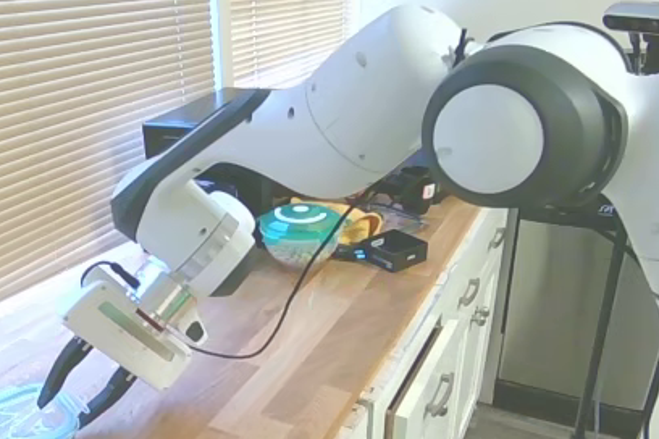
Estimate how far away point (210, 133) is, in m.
0.60
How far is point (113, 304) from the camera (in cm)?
78.1
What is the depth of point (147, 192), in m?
0.68
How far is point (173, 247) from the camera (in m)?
0.70
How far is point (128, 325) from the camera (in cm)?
80.3
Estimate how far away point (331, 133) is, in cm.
53.0
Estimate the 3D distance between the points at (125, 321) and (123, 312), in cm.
1.4
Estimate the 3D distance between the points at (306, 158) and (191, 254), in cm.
19.9
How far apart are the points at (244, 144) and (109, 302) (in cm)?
29.1
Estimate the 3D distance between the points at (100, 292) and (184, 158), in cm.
21.6
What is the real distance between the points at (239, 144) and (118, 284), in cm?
27.0
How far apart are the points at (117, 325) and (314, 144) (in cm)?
36.8
